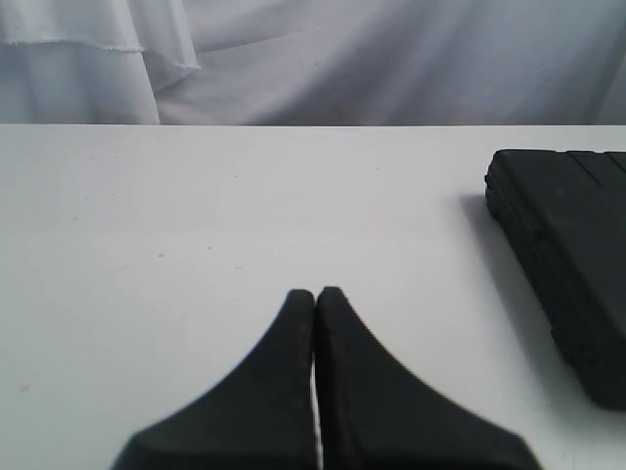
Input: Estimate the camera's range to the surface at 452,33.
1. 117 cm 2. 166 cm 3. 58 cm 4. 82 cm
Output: 4
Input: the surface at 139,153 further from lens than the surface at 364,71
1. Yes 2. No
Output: 2
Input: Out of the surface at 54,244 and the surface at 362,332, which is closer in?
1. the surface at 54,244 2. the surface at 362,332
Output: 2
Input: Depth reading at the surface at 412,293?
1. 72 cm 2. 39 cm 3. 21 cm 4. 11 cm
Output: 2
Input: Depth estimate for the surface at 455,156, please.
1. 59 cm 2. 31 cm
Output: 1
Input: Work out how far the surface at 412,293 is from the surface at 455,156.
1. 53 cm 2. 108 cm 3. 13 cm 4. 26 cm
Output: 4
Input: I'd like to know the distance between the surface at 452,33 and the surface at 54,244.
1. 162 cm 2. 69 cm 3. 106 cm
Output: 2
